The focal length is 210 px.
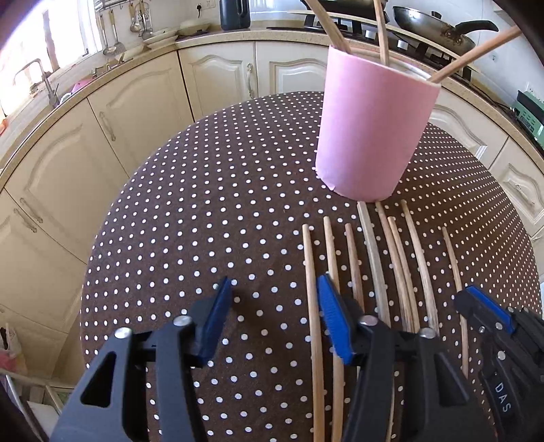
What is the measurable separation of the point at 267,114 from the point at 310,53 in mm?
417

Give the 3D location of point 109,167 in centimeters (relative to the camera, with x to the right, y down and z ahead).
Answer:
(-65.7, -24.1, 61.9)

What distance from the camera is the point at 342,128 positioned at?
0.124m

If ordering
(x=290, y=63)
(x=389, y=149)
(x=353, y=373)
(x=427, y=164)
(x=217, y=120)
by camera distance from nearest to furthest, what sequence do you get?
1. (x=353, y=373)
2. (x=389, y=149)
3. (x=427, y=164)
4. (x=217, y=120)
5. (x=290, y=63)

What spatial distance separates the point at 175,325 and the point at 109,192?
0.902m

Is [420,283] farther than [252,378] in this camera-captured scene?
Yes

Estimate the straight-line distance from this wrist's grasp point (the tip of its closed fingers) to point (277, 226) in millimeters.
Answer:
41

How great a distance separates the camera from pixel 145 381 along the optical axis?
5.5 centimetres

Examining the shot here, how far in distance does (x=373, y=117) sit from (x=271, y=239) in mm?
106

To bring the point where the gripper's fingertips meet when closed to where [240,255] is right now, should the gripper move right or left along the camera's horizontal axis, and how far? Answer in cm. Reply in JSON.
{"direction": "left", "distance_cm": 2.2}

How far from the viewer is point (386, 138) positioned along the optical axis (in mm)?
111

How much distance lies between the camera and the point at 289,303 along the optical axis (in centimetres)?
12.2

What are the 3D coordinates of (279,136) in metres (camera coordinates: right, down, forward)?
(0.006, -0.100, 0.214)

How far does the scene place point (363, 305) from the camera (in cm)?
11.6

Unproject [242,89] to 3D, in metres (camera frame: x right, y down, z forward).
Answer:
(-0.119, -0.521, 0.659)

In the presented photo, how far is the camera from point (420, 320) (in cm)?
10.9

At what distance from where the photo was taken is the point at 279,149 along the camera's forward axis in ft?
0.660

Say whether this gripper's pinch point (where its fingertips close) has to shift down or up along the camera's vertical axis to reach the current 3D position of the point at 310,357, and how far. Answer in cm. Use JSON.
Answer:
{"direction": "down", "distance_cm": 4.1}

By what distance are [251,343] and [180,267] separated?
0.071 m

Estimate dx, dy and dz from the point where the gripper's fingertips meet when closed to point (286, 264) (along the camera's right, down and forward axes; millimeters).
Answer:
(9, -10, 6)

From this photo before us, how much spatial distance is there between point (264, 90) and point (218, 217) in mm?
663

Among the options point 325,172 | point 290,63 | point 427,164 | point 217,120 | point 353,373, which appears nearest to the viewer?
point 353,373

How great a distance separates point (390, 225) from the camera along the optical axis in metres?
0.146

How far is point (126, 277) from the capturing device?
0.129 metres

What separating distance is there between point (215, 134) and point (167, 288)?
17.7 centimetres

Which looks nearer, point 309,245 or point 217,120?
point 309,245

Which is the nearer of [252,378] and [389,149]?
[252,378]
